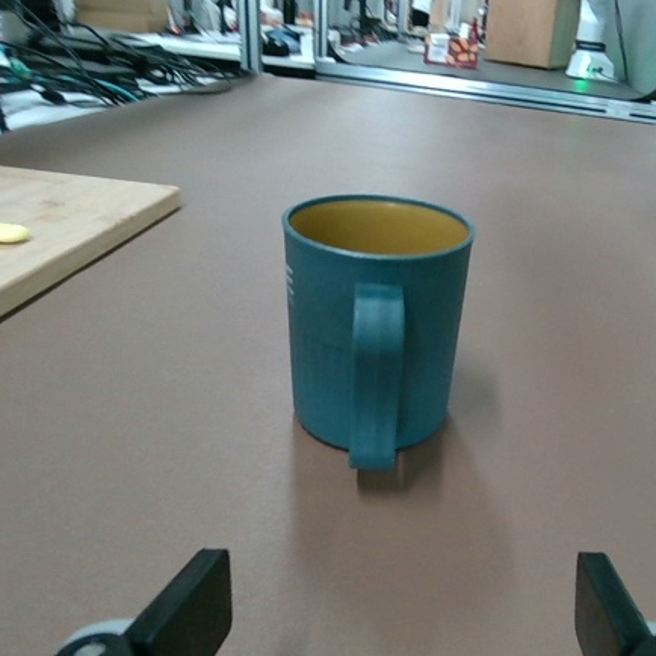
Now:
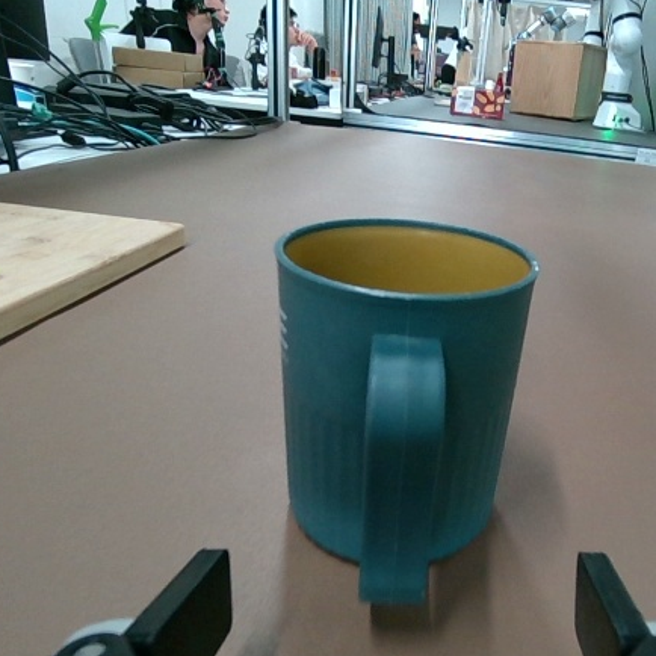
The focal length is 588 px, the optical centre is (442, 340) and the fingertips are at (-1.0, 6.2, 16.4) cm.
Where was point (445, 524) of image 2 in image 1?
[408, 420]
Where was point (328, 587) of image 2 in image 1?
[326, 466]
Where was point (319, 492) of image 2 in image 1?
[318, 398]
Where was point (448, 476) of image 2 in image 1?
[410, 386]
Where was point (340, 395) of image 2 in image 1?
[334, 326]
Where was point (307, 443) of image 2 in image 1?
[309, 363]
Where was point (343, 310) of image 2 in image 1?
[334, 267]
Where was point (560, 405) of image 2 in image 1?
[506, 339]
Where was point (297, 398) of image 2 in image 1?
[300, 330]
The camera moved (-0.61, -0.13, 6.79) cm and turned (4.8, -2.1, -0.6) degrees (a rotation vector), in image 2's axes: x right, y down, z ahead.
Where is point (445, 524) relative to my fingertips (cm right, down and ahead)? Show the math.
In image 1: (408, 420)
Lens distortion: small
With the camera's turn undone = (408, 420) rotated by (-4.8, 2.1, 0.6) degrees = (428, 470)
Shift in y = 470 − 524 = -54 px
Pixels from centre = 470 − 340 = 130 px
Depth = (focal length × move down − pixels from centre × move ahead) / shift = (588 × (-0.13) − 130 × 6.79) / (-54) = (-76.44 − 882.7) / (-54) = -959.14 / (-54) = 17.8 cm
Right of the camera = (x − centre x) × depth / focal length = (445 − 442) × 17.8 / 588 = 0.1 cm
Down from the camera = (y − centre y) × depth / focal length = (524 − 340) × 17.8 / 588 = 5.6 cm
Offset = (right, down, depth) − fingertips = (0.1, 5.6, 17.8) − (-1.0, 6.2, 16.4) = (1.1, -0.6, 1.4) cm
If I closed now, would that point be between the fingertips? maybe
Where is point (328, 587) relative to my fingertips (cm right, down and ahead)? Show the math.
In image 1: (326, 466)
Lens distortion: small
With the camera's turn undone = (326, 466) rotated by (-4.8, 2.1, 0.6) degrees = (344, 516)
Shift in y = 516 − 587 = -71 px
Pixels from centre = 516 − 340 = 176 px
Depth = (focal length × move down − pixels from centre × move ahead) / shift = (588 × (-0.13) − 176 × 6.79) / (-71) = (-76.44 − 1195.04) / (-71) = -1271.48 / (-71) = 17.9 cm
Right of the camera = (x − centre x) × depth / focal length = (328 − 442) × 17.9 / 588 = -3.5 cm
Down from the camera = (y − centre y) × depth / focal length = (587 − 340) × 17.9 / 588 = 7.5 cm
Offset = (right, down, depth) − fingertips = (-3.5, 7.5, 17.9) − (-1.0, 6.2, 16.4) = (-2.5, 1.3, 1.5) cm
If I closed now, would that point be between the fingertips? maybe
